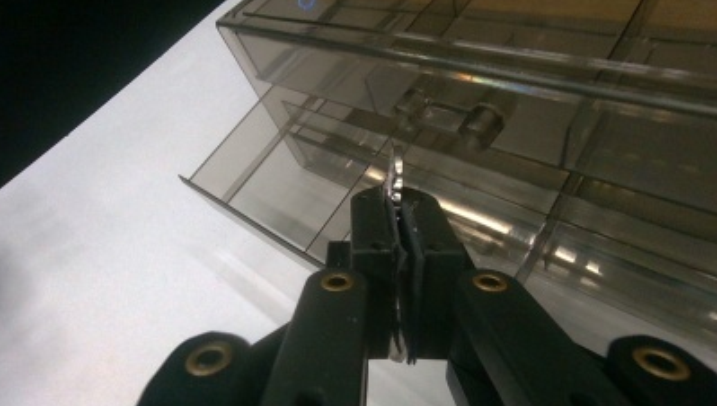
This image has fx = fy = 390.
Checking: how far is the surface at [288, 36] from my camera right now? Reply in plain English.
I'd say 0.152 m.

Is the surface at [241, 270] located more distant from the camera compared to the surface at [92, 126]? True or false?
False.

Looking at this photo, what's the depth of the surface at [4, 304]? Reply in plain English.
0.265 m, roughly.

Compute the norm of the vector from the surface at [241, 270] to the surface at [4, 304]. Reply in plain English.
It comes to 0.187 m.

Is the surface at [520, 139] further back in the scene than the surface at [268, 203]? True or false?
False.

Report the depth value at the surface at [502, 130]. Reply in plain English.
I'd say 0.122 m.

